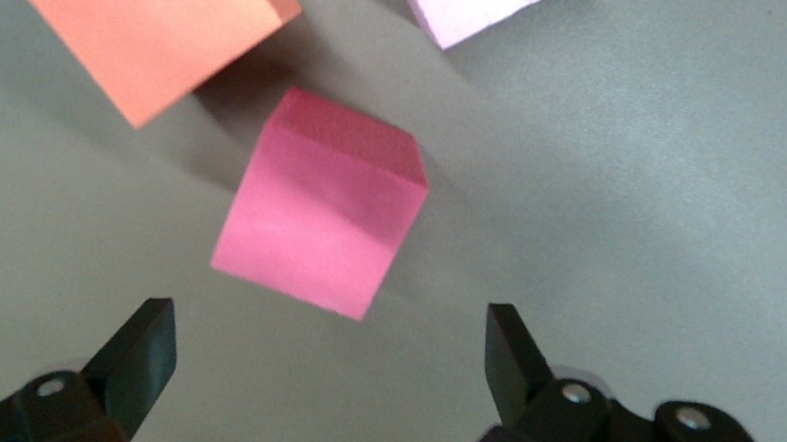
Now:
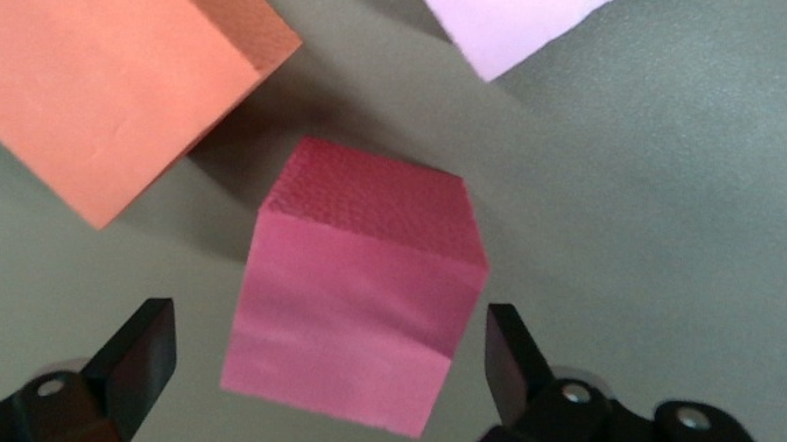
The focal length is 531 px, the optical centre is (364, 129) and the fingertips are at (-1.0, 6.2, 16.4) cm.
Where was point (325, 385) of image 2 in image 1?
[293, 269]
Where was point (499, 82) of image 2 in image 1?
[452, 62]
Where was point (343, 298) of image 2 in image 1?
[318, 200]
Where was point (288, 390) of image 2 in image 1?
[264, 271]
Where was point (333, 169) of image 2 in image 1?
[317, 111]
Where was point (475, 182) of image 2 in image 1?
[424, 140]
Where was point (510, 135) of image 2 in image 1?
[455, 106]
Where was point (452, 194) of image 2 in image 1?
[405, 143]
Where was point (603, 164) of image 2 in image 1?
[522, 137]
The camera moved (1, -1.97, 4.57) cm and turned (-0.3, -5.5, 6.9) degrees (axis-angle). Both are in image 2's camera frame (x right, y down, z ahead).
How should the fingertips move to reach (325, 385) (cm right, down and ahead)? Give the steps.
In image 1: (293, 269)
Lens distortion: small
Corrected for the turn = (293, 269) rotated by (0.3, 5.5, -6.9) degrees = (361, 270)
Parallax in y = 270 - 385 = -115 px
Pixels from centre = 270 - 129 = 141 px
Depth = (focal length × move down - pixels from centre × move ahead) / parallax = (531 × (-1.97) - 141 × 4.57) / (-115) = (-1046.07 - 644.37) / (-115) = -1690.44 / (-115) = 14.7 cm
Right of the camera = (x - centre x) × depth / focal length = (325 - 364) × 14.7 / 531 = -1.1 cm
Down from the camera = (y - centre y) × depth / focal length = (385 - 129) × 14.7 / 531 = 7.1 cm
From the fingertips = (right, down, depth) - fingertips = (-1.1, 7.1, 14.7) - (-1.0, 6.2, 16.4) = (-0.1, 0.9, -1.7) cm
Would closing now pinch that exact spot? yes
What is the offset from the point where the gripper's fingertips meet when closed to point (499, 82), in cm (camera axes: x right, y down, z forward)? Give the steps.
In image 1: (452, 62)
Lens distortion: small
Corrected for the turn = (452, 62) rotated by (0.3, 5.5, -6.9) degrees = (496, 44)
Parallax in y = 44 - 82 = -38 px
Pixels from centre = 44 - 129 = -85 px
Depth = (focal length × move down - pixels from centre × move ahead) / parallax = (531 × (-1.97) - (-85) × 4.57) / (-38) = (-1046.07 - (-388.45)) / (-38) = -657.62 / (-38) = 17.3 cm
Right of the camera = (x - centre x) × depth / focal length = (499 - 364) × 17.3 / 531 = 4.4 cm
Down from the camera = (y - centre y) × depth / focal length = (82 - 129) × 17.3 / 531 = -1.5 cm
From the fingertips = (right, down, depth) - fingertips = (4.4, -1.5, 17.3) - (-1.0, 6.2, 16.4) = (5.4, -7.7, 0.9) cm
Would closing now pinch that exact spot? no
